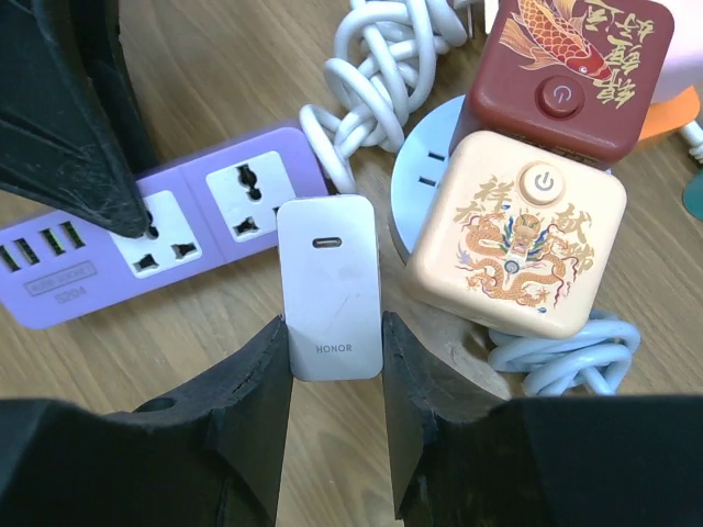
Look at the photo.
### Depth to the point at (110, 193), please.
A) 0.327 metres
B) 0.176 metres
B

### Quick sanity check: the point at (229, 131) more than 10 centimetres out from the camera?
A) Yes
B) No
A

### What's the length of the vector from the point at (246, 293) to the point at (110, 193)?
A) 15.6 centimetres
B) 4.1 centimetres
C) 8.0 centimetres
C

